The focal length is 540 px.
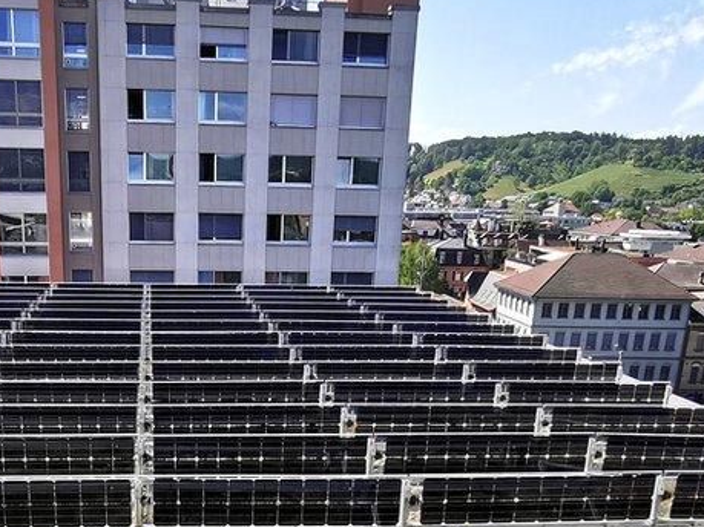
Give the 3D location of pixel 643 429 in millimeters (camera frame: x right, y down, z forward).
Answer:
(5453, 3240, 12119)

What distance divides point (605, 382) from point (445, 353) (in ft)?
12.2

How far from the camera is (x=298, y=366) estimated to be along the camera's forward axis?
44.7 feet

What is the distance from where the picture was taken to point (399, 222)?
1343 inches

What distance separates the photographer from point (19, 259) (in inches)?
1133

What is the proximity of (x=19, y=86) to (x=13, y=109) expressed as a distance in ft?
4.35

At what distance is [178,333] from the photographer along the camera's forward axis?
15.0 metres

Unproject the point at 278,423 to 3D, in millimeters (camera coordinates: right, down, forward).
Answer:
(-1490, 3004, 10184)

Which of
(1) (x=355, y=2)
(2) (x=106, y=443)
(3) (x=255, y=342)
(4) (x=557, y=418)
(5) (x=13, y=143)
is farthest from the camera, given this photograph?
(1) (x=355, y=2)

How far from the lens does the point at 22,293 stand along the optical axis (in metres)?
19.8

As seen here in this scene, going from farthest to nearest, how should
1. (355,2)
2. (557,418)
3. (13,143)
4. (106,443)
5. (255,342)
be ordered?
(355,2) → (13,143) → (255,342) → (557,418) → (106,443)

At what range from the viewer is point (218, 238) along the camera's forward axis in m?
31.7

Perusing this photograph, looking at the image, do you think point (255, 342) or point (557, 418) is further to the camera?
point (255, 342)

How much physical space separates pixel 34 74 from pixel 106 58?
13.6 ft

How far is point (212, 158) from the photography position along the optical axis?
3068 cm

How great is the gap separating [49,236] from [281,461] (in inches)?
1050

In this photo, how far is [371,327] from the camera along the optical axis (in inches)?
730

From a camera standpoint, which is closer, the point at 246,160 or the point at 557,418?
the point at 557,418

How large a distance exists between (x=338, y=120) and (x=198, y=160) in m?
8.54

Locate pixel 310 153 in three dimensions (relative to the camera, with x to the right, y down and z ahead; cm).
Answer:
(-279, -654, 3217)

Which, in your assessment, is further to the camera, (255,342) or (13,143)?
(13,143)

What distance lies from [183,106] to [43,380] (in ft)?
74.0

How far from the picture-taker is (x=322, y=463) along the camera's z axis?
9.30 metres
